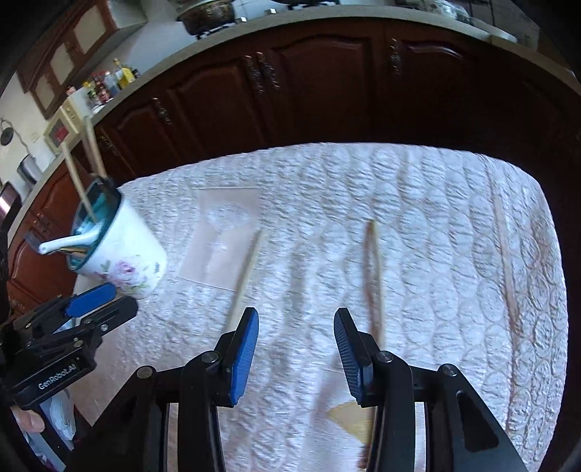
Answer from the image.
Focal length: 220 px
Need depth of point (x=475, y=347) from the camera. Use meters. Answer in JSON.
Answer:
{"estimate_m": 0.137}
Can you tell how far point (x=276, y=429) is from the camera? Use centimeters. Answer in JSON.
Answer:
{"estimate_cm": 14.9}
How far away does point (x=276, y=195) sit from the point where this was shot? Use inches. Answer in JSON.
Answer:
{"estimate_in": 10.1}
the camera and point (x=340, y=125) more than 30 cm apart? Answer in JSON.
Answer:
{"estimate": true}
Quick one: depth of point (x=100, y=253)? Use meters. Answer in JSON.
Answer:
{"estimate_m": 0.173}
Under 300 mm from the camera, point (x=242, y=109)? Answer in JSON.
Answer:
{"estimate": false}
